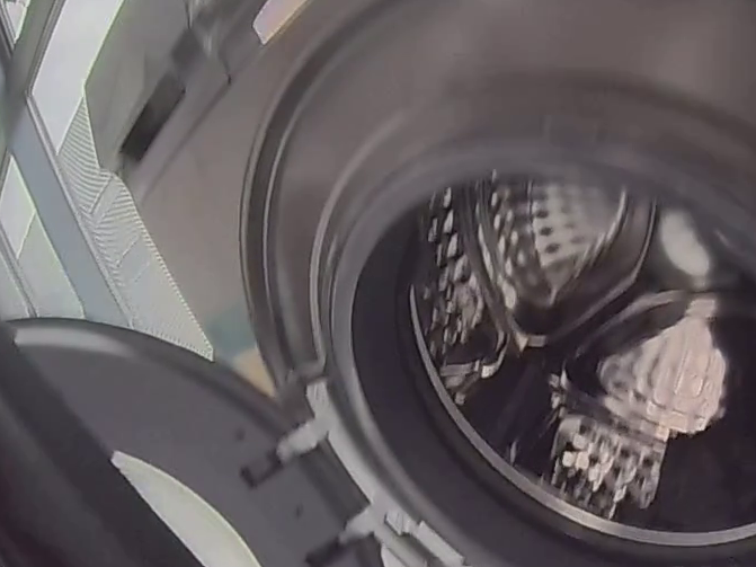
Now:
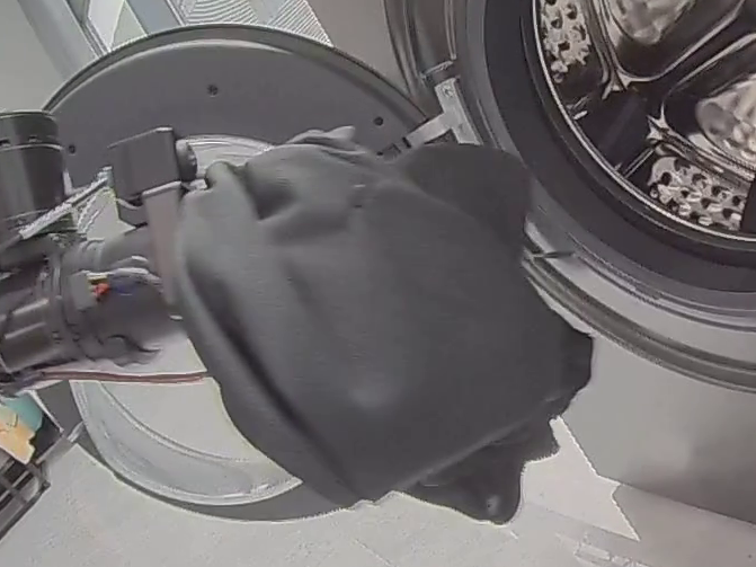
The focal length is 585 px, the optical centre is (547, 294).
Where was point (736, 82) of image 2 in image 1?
[638, 341]
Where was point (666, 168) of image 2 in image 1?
[570, 433]
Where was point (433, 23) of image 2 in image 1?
[301, 318]
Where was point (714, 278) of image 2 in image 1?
out of view
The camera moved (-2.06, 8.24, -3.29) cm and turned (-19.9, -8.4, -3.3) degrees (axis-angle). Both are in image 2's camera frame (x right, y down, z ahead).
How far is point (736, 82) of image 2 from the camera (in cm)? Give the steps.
Match in image 1: (638, 341)
Lens distortion: too large to triangulate
Estimated depth: about 59.8 cm
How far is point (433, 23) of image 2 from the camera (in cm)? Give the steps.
Match in image 1: (301, 318)
Lens distortion: too large to triangulate
Estimated depth: about 40.5 cm
